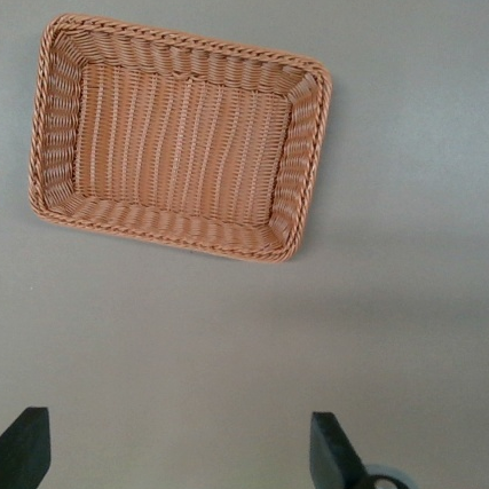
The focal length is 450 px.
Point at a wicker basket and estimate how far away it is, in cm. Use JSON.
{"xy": [175, 137], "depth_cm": 58.1}
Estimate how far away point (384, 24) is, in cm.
55.2
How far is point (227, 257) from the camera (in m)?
0.558
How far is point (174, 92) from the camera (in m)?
0.569
